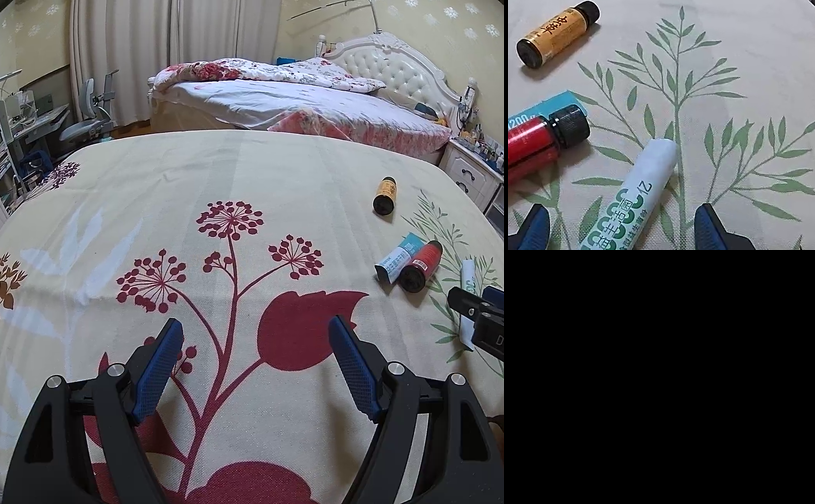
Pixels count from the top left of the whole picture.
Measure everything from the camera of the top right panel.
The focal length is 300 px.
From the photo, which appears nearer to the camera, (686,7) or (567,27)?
(567,27)

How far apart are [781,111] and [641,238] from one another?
118mm

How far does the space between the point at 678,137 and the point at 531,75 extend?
0.11 m

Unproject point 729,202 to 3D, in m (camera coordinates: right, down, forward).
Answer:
(0.034, 0.037, 0.137)

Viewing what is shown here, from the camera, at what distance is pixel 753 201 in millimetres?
138

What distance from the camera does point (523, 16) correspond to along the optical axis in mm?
236

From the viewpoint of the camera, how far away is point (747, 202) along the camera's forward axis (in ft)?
0.45

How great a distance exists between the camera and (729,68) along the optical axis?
20.2cm

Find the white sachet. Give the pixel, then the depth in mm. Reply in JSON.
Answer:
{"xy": [610, 241], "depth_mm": 109}

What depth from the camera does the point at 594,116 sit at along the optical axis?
16.5 centimetres

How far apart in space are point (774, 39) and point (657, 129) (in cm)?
14.3

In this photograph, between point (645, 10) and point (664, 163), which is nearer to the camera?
point (664, 163)

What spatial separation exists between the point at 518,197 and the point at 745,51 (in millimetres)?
186

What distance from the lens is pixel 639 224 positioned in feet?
0.39

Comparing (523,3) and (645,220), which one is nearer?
(645,220)

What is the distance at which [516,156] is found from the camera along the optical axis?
12.2cm

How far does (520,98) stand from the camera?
0.17 m

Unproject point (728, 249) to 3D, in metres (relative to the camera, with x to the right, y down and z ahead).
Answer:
(0.023, 0.040, 0.089)

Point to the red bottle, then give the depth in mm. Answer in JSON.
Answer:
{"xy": [511, 157], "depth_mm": 121}
